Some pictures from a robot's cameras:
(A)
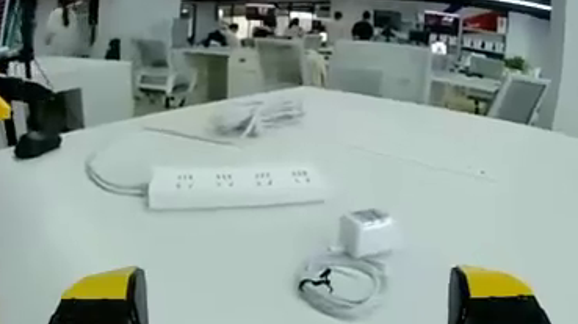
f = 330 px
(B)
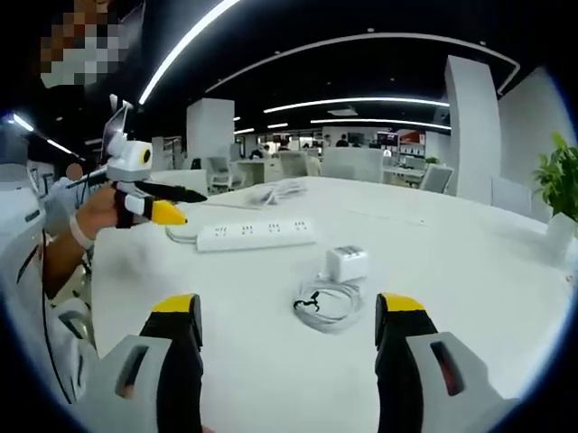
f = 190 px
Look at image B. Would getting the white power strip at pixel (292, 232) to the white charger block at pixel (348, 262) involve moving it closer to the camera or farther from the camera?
Closer.
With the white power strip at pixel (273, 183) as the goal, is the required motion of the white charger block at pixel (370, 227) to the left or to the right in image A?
Left.
